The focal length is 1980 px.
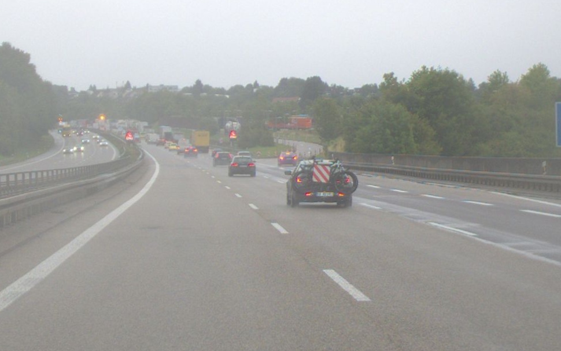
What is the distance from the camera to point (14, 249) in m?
31.2

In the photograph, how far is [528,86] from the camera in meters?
78.4

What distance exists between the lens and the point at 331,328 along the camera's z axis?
60.0ft

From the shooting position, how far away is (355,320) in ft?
62.8

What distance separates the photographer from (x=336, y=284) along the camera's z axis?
80.6 ft
